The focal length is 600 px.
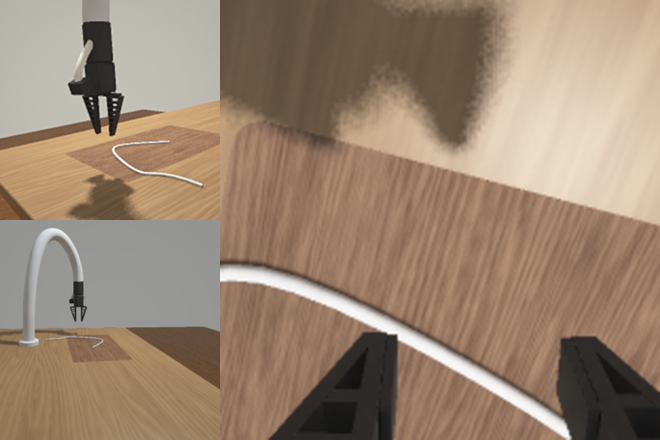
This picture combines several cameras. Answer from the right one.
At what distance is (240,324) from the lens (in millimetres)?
205

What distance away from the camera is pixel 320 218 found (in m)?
0.191

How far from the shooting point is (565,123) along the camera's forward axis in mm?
180

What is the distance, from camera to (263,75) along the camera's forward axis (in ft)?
0.566

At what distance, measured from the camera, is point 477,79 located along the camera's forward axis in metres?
0.174

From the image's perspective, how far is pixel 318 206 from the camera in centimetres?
18.9

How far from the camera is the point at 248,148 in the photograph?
0.181 meters
